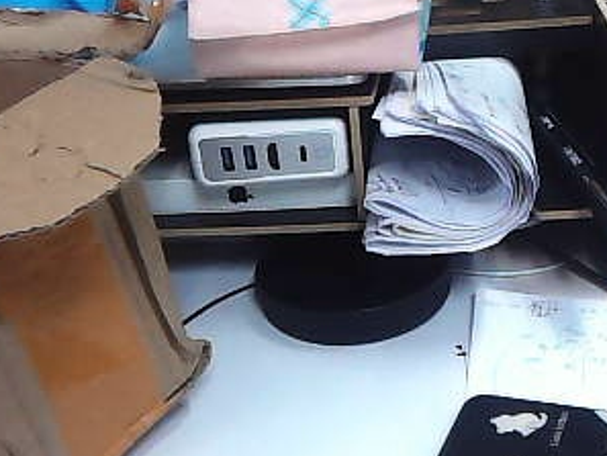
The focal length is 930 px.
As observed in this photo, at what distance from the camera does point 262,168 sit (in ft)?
1.510

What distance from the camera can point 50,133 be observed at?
0.991 ft

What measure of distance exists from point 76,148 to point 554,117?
0.295m

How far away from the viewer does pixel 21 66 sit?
37.3 cm

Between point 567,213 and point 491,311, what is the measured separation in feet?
0.199

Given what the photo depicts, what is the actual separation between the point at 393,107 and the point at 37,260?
0.573 feet

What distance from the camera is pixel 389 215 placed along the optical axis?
427 mm

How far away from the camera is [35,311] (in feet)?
1.062

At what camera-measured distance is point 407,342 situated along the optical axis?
17.18 inches

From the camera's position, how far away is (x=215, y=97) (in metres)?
0.448

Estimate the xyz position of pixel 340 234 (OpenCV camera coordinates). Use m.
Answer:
(0.020, 0.003, 0.494)

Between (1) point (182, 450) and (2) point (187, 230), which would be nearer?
(1) point (182, 450)

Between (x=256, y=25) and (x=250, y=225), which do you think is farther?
(x=250, y=225)

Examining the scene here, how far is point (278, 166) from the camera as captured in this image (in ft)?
1.505

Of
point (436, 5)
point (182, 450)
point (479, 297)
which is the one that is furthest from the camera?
point (436, 5)

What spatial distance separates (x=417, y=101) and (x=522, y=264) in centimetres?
12.5

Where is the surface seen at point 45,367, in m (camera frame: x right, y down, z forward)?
(-0.089, 0.048, 0.331)

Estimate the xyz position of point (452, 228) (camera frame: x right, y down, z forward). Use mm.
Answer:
(68, 0, 421)

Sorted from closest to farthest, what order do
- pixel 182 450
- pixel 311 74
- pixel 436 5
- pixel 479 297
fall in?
1. pixel 182 450
2. pixel 311 74
3. pixel 479 297
4. pixel 436 5

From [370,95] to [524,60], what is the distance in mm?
130

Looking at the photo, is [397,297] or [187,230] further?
[187,230]

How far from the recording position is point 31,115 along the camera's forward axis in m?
0.310

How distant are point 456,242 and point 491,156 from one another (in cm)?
4.3
